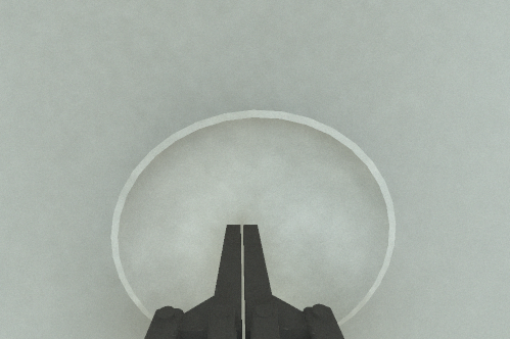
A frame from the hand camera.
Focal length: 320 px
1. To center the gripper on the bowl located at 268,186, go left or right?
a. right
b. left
a. right
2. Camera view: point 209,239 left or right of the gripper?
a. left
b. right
a. left
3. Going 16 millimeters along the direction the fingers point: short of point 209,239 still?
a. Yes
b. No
a. Yes
